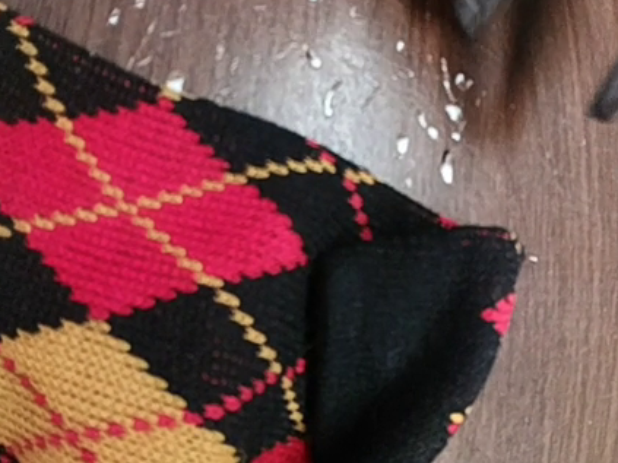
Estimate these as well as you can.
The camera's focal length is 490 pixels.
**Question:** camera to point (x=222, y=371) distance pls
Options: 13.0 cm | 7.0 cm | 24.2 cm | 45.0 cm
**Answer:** 7.0 cm

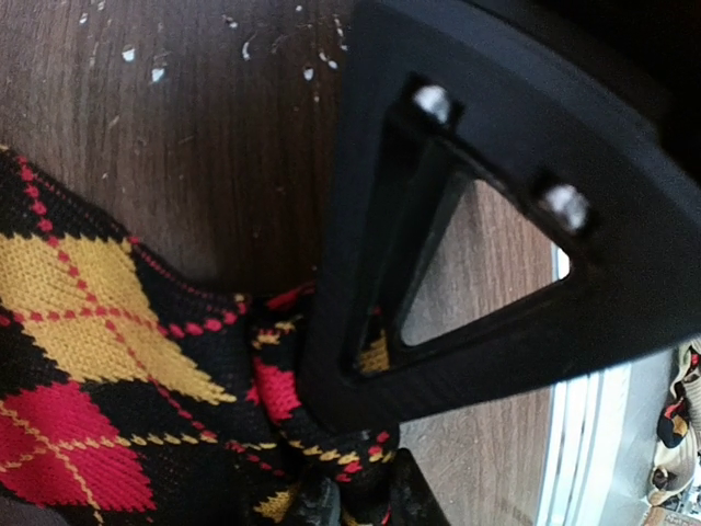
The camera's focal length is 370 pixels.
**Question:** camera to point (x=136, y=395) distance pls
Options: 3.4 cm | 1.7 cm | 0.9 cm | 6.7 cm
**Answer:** 6.7 cm

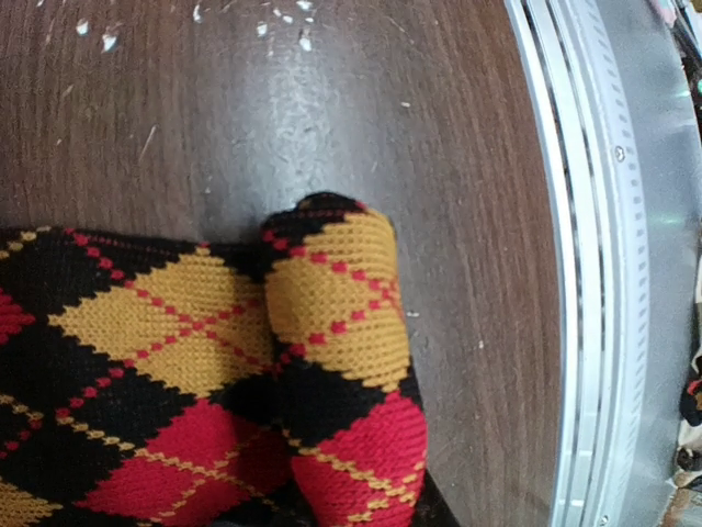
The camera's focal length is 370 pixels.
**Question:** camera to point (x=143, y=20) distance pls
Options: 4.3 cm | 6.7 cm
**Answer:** 6.7 cm

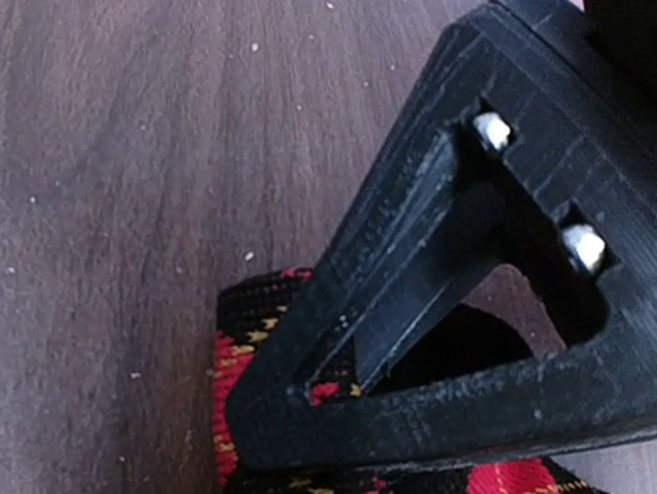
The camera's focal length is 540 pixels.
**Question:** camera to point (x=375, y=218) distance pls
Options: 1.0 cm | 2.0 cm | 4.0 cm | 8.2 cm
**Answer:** 8.2 cm

